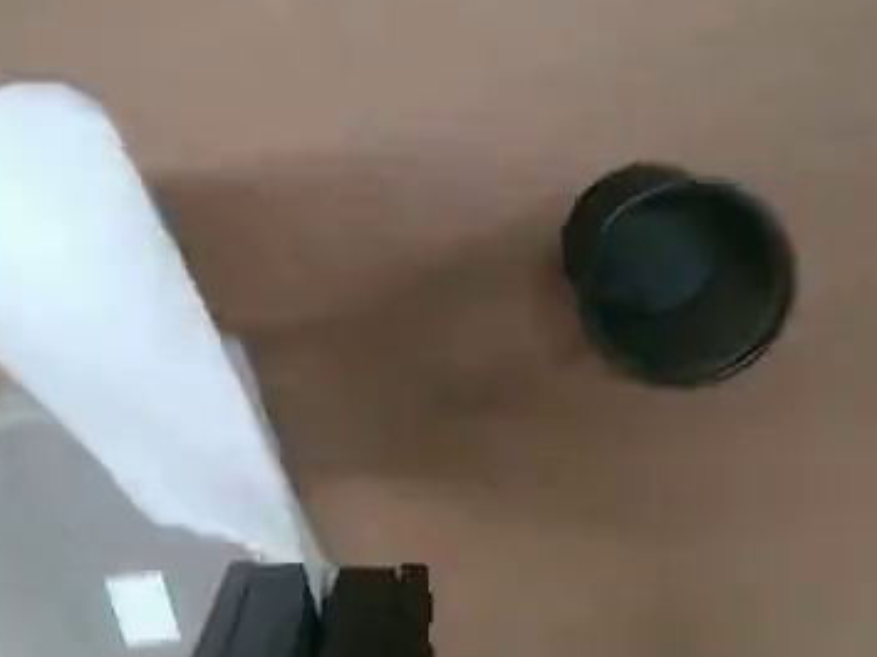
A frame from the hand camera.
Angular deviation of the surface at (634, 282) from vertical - 88°
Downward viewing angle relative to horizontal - 74°
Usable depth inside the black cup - 3.7 inches
